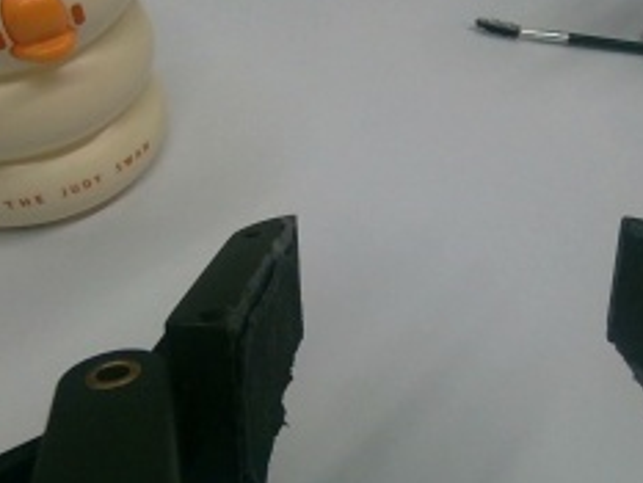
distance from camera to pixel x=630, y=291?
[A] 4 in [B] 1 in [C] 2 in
A
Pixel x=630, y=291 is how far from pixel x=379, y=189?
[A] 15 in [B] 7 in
B
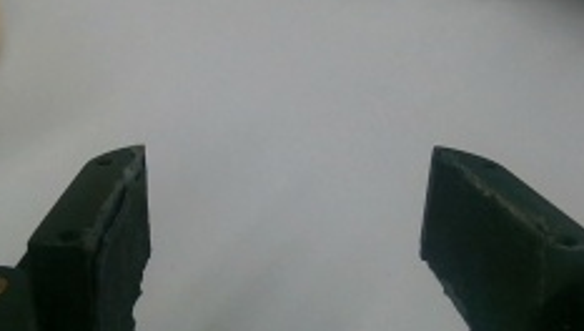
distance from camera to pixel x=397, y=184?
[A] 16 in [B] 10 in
B
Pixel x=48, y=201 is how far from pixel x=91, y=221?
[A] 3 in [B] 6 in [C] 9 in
B
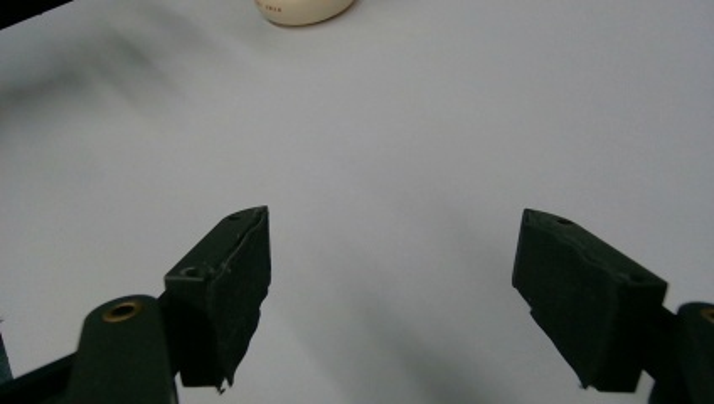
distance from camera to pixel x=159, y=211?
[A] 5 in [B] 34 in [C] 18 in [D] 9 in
D
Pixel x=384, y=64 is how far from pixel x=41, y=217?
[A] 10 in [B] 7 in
A
